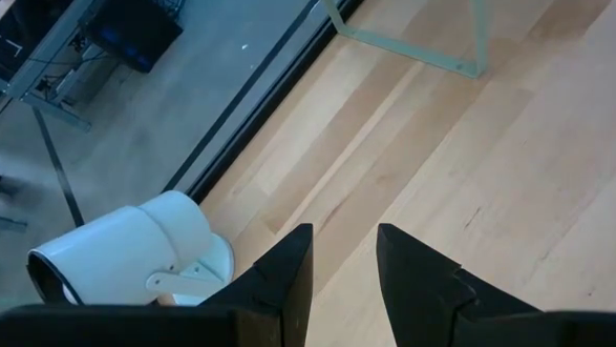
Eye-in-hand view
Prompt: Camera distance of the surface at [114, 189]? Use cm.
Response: 214.8 centimetres

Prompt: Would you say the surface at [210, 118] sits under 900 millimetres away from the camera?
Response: Nope

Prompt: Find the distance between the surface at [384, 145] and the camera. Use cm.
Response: 39.8 centimetres

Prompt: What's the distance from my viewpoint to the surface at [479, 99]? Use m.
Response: 0.363 metres

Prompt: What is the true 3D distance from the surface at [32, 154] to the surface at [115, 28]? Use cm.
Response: 156.8 centimetres

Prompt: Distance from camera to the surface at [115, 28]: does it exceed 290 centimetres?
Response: Nope

